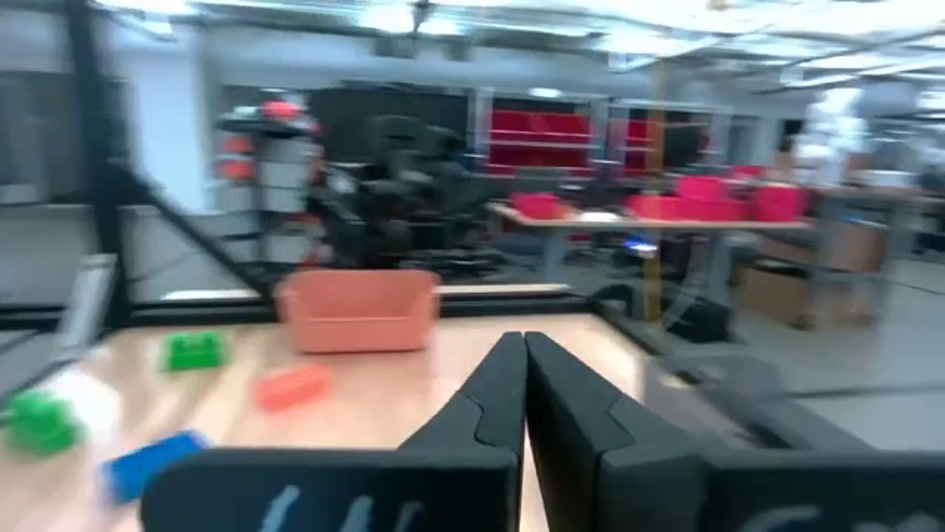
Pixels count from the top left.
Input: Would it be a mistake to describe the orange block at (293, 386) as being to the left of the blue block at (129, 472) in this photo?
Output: yes
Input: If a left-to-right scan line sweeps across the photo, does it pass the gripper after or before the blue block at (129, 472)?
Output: after
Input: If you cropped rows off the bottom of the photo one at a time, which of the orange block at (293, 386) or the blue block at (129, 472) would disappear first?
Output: the blue block
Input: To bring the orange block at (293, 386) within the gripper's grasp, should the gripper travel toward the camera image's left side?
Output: yes
